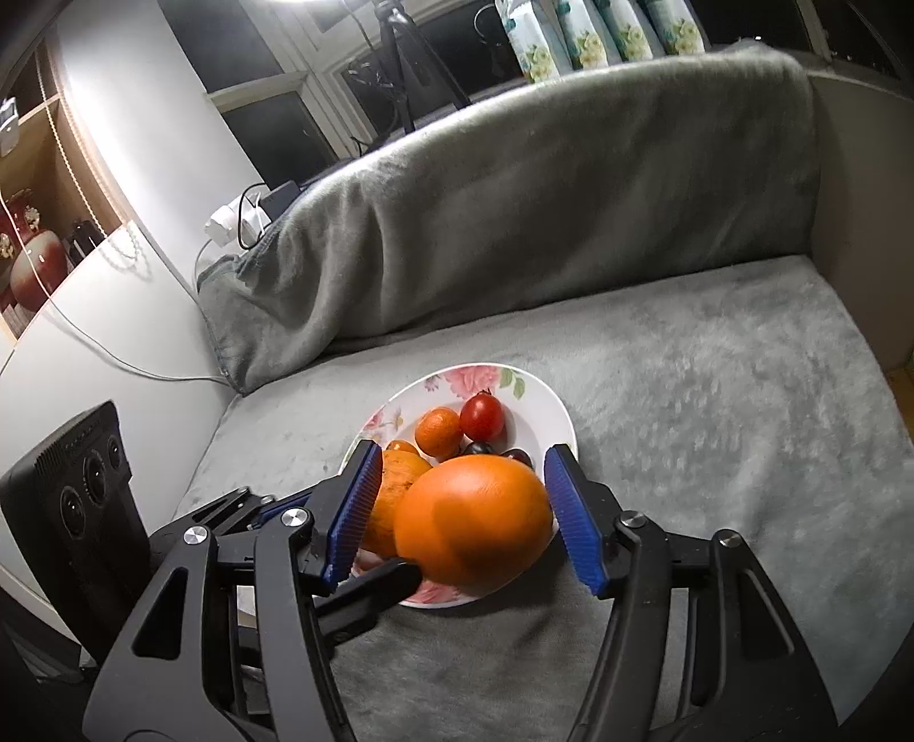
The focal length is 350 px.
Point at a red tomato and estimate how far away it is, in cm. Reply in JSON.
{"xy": [480, 415], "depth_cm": 23.3}
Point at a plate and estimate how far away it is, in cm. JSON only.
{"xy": [537, 421], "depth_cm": 22.2}
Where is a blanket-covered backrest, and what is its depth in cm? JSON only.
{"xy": [582, 184], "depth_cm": 24.6}
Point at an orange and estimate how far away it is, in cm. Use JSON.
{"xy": [474, 521], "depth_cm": 13.0}
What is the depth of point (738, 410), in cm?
17.0
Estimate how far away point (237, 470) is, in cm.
38.5
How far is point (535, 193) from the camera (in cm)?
26.1
